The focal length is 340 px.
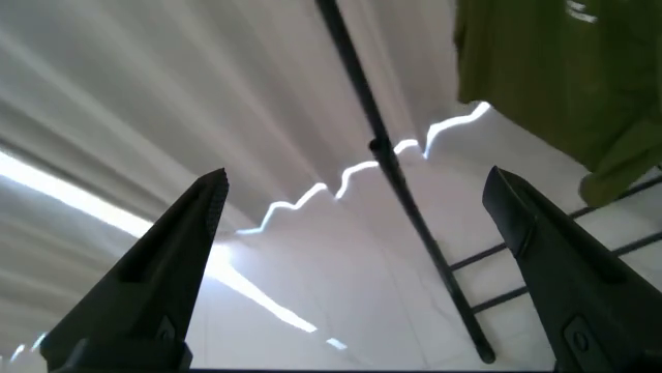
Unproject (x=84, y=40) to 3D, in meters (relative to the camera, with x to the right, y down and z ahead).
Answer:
(-0.662, -0.399, 0.894)

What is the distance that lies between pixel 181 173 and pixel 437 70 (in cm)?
103.8

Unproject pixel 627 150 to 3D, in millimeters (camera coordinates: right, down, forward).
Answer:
(520, -67, 583)

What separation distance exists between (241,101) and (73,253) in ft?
3.052

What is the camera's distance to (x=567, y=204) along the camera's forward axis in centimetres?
105.4

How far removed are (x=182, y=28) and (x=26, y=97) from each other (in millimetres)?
486

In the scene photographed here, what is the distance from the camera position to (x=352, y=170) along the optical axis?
1501mm

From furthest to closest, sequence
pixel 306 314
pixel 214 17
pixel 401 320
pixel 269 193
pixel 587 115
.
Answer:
1. pixel 269 193
2. pixel 306 314
3. pixel 401 320
4. pixel 214 17
5. pixel 587 115

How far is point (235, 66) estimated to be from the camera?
1.042 m

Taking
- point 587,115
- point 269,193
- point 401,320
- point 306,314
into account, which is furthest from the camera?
point 269,193

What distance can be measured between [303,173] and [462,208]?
2.143 ft

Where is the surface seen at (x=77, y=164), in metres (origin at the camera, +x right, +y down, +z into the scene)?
(-0.858, -0.084, 1.128)

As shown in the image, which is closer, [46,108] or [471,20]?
[471,20]

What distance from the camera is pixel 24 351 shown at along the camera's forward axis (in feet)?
5.832

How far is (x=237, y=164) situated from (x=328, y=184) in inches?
15.61

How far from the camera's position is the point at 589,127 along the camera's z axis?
23.79 inches

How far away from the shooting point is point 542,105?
65.8 cm

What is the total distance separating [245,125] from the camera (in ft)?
3.979

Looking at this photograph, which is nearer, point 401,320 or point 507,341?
point 507,341

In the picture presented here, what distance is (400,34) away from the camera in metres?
1.106

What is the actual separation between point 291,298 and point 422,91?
946 mm

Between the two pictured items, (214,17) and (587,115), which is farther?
(214,17)

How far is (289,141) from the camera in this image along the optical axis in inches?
51.30
